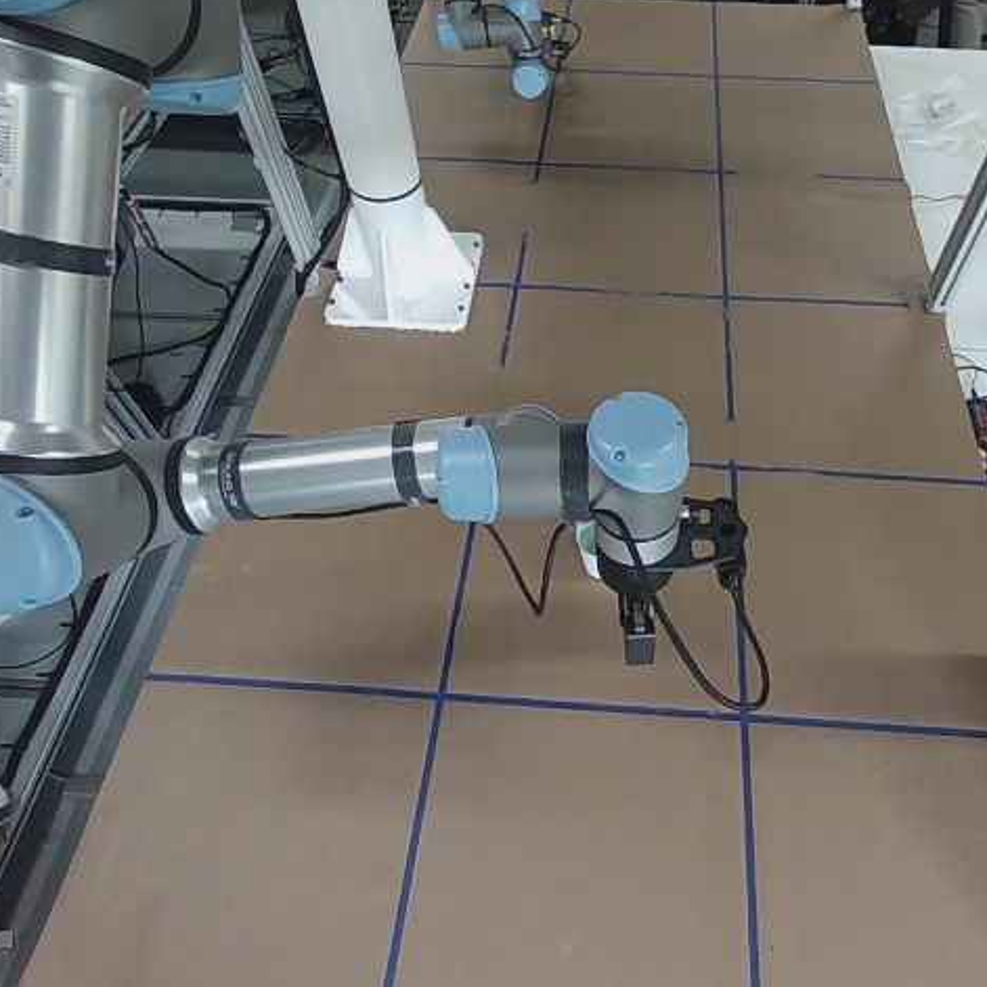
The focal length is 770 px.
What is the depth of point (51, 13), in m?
0.51
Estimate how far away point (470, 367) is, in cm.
135.6
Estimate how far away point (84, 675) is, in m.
1.81
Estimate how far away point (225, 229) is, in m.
2.72
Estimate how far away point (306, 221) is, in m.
1.39
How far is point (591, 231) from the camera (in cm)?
157.7
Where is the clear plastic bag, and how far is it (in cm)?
(939, 120), 194.8 cm
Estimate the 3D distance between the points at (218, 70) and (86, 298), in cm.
23.8
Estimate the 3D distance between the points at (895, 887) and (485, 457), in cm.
72.1
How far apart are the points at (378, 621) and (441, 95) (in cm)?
137.7
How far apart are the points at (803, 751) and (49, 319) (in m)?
0.91
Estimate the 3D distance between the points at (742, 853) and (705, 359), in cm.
80.1
